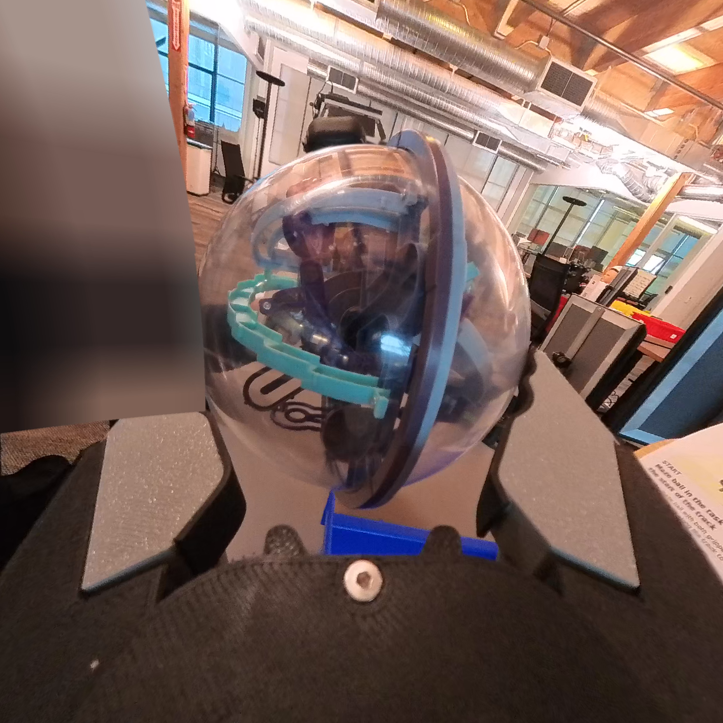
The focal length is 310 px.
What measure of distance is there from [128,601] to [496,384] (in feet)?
0.343

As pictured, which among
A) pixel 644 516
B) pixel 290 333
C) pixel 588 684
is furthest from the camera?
pixel 290 333

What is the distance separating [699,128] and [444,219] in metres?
7.355

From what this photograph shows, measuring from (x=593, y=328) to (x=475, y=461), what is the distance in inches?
20.98

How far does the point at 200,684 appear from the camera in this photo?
39 millimetres

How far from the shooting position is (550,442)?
0.262 ft

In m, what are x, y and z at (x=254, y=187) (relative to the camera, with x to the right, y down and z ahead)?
(-0.040, -0.065, 0.118)

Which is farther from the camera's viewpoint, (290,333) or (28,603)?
(290,333)

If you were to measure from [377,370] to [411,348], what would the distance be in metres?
0.012

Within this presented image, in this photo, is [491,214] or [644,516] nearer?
[644,516]

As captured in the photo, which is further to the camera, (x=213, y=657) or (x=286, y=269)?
(x=286, y=269)

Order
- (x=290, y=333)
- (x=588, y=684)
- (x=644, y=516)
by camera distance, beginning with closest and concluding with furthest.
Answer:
(x=588, y=684) < (x=644, y=516) < (x=290, y=333)

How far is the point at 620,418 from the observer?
59.0cm

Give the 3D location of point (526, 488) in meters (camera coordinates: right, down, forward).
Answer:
(0.036, 0.028, 0.068)

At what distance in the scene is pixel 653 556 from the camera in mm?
57

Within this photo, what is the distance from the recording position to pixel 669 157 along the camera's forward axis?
4.410 meters

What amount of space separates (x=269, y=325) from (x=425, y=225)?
2.22 inches

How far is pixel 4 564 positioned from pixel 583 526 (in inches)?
21.22

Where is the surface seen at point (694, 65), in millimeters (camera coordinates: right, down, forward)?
(4115, -3660, 3902)

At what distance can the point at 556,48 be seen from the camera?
13.645ft

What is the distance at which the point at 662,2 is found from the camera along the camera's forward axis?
319.0cm

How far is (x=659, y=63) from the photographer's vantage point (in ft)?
13.226

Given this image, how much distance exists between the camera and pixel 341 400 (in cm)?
9.6
